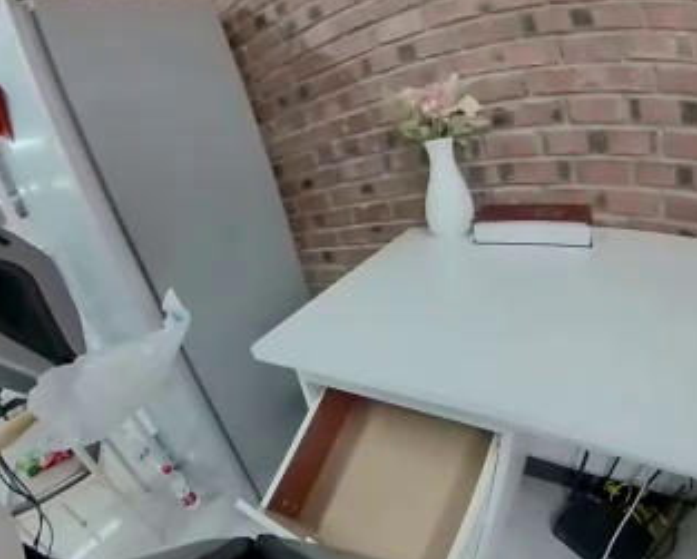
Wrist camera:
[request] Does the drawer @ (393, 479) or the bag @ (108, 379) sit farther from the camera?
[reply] drawer
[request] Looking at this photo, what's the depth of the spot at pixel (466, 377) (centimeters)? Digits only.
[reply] 38
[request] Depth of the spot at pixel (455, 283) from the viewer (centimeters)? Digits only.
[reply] 62
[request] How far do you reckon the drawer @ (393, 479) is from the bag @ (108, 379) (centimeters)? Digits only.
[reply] 54
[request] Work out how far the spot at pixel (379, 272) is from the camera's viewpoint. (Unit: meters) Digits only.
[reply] 0.74
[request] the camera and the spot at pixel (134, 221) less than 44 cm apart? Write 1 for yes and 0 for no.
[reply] 0
